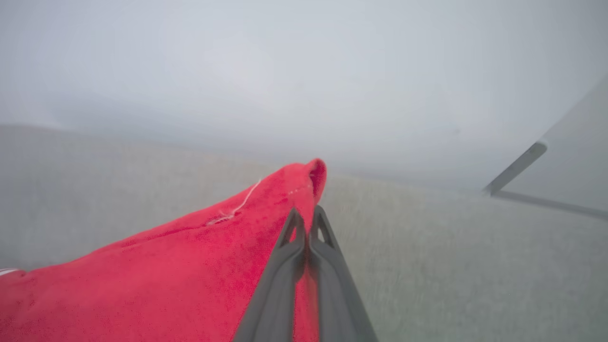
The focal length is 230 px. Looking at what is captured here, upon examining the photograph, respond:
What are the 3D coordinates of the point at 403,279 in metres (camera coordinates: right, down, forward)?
(0.088, 0.096, 0.206)

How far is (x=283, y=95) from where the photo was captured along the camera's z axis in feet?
1.118

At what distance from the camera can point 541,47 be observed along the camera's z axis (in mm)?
227

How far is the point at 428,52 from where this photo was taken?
10.08 inches

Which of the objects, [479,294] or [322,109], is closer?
[479,294]

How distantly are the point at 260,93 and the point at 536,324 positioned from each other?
1.271 feet

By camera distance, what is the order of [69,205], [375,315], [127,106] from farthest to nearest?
[127,106] > [69,205] > [375,315]

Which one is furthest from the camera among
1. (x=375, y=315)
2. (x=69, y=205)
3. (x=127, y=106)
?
(x=127, y=106)

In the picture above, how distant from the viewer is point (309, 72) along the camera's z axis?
0.304 metres

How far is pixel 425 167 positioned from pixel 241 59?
0.350 m

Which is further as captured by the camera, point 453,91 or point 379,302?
point 453,91

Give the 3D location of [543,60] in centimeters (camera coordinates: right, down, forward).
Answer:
(25.6, -11.8, 23.6)

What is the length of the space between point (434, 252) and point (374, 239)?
56 millimetres

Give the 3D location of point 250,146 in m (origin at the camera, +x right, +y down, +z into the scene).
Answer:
(-0.100, -0.046, 0.454)

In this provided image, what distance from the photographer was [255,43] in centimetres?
28.4

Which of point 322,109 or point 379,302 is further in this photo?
point 322,109

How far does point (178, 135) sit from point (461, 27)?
0.472 m

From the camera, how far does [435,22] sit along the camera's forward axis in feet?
0.755

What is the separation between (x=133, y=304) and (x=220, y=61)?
286 mm

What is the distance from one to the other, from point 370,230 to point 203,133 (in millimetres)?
356

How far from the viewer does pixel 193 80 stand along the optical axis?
34.7 centimetres

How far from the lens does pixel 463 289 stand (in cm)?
20.0

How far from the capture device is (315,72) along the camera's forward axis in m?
0.302
